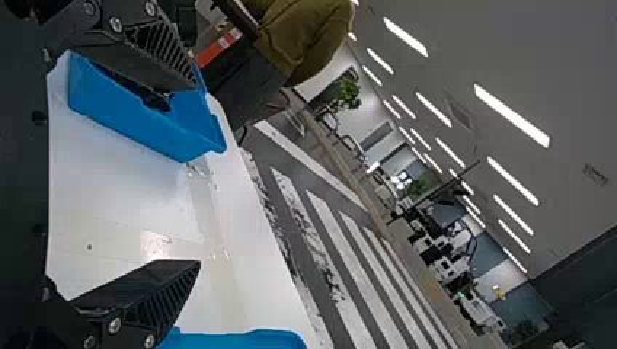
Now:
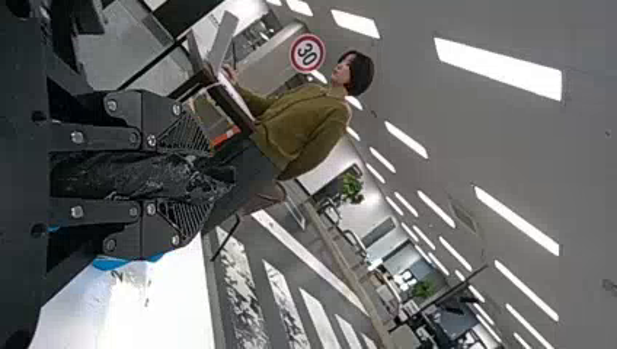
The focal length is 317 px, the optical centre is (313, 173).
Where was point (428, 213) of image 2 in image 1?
[426, 114]
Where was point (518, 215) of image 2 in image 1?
[514, 112]
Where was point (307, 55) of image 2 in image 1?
out of view
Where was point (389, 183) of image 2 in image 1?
[386, 86]
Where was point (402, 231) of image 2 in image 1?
[399, 134]
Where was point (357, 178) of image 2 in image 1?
[354, 82]
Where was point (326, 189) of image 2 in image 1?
[323, 96]
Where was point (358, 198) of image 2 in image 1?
[356, 103]
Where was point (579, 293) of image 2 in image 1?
[561, 180]
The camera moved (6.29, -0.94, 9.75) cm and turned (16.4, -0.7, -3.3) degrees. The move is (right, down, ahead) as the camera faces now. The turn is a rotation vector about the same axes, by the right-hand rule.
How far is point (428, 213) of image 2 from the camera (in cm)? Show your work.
Match in image 1: (426, 114)
Lens distortion: small
Without the rotation = (426, 114) rotated by (-16.4, 0.7, 3.3) degrees = (430, 212)
Shift in x = 430 − 428 = 2 px, too small to triangulate
Depth by eye ≈ 693.3 cm
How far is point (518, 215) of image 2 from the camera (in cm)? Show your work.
Match in image 1: (514, 112)
Lens distortion: small
Without the rotation = (514, 112) rotated by (-16.4, 0.7, 3.3) degrees = (518, 215)
Shift in x = 518 − 518 = 0 px, too small to triangulate
Depth by eye ≈ 387.3 cm
